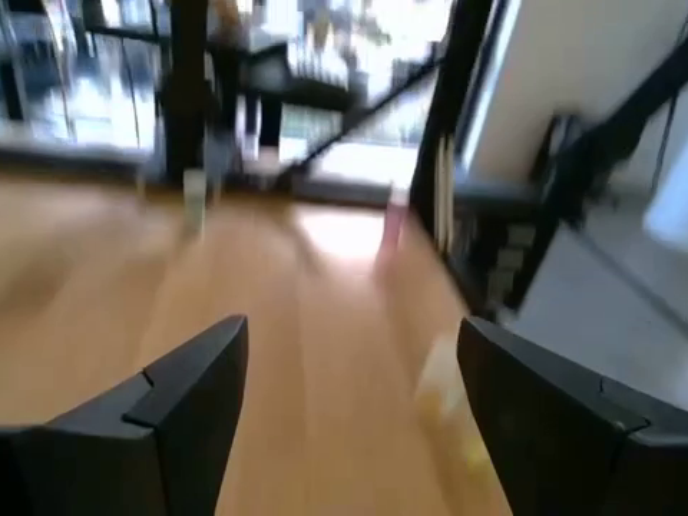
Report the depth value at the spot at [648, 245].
327.7cm
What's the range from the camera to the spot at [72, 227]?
52.9cm
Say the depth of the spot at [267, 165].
71.5cm
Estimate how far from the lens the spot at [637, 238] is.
334.4cm
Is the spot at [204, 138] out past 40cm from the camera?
yes
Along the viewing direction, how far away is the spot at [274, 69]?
112.4cm
